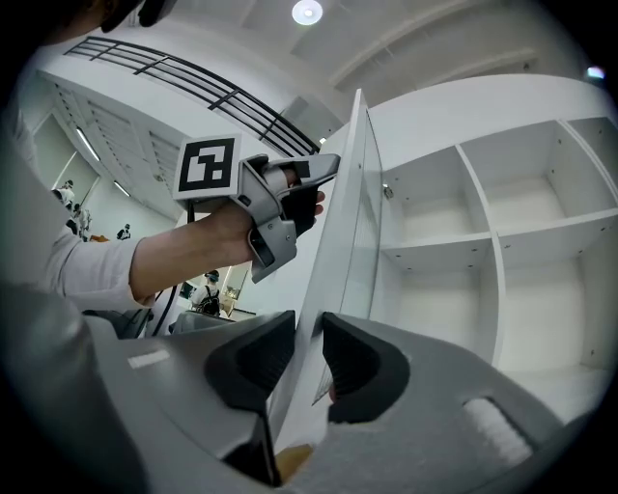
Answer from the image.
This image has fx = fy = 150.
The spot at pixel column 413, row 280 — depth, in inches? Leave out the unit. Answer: 17.8
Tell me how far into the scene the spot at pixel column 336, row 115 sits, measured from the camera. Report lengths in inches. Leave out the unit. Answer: 96.8
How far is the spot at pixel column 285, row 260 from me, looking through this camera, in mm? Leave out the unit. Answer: 158
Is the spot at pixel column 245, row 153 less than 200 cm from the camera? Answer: yep
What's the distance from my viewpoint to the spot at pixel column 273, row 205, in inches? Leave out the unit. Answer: 5.3
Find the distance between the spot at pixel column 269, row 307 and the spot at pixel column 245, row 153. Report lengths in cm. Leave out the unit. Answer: 151.2
